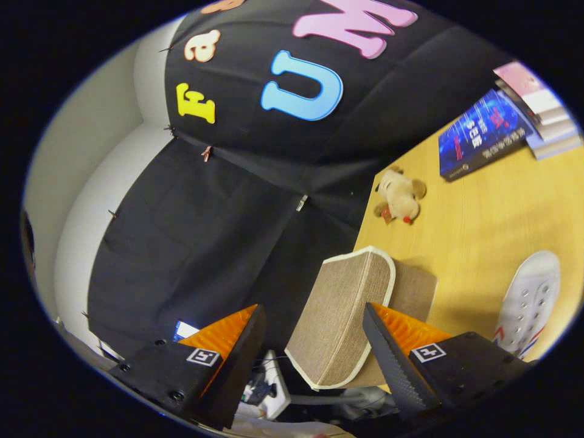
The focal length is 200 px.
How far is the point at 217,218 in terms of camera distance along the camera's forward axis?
1.206 m

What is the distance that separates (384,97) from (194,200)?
4.170 ft

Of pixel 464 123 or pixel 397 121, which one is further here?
pixel 397 121

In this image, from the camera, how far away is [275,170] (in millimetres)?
1305

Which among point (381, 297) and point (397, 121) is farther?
point (397, 121)

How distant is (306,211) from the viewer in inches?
49.80

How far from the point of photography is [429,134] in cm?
57.9

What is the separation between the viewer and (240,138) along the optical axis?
1.199 meters

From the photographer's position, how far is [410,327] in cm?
8.8

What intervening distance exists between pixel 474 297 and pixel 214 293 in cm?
113.2

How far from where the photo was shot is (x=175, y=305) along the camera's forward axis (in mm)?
917

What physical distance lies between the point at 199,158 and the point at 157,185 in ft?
1.390

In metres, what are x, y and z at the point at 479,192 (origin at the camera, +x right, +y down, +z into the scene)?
(0.390, -0.072, 0.278)

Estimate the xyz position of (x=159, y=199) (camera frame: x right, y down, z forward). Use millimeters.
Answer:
(-990, -176, 1239)

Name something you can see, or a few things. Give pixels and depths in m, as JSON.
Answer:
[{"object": "beige fabric storage box", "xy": [347, 316], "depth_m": 0.278}]

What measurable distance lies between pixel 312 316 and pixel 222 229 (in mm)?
926

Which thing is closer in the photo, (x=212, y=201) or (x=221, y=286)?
(x=221, y=286)

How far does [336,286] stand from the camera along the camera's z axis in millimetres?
369
